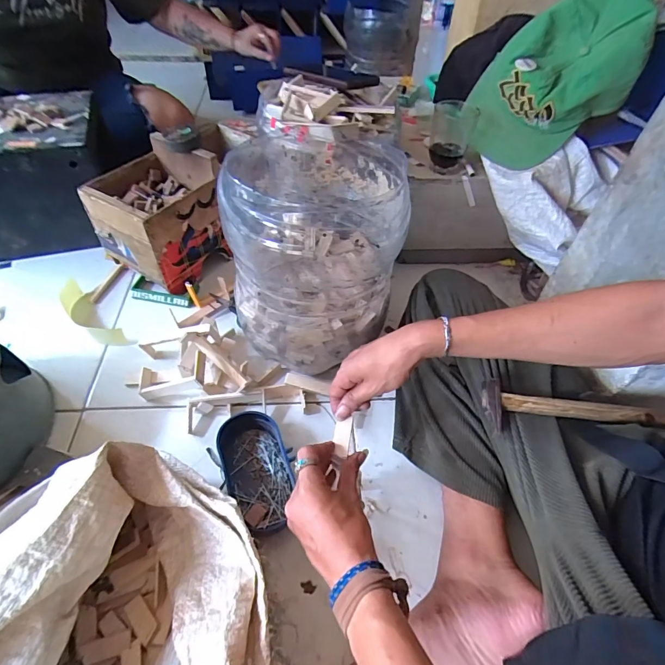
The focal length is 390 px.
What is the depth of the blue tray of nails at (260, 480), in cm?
52.6
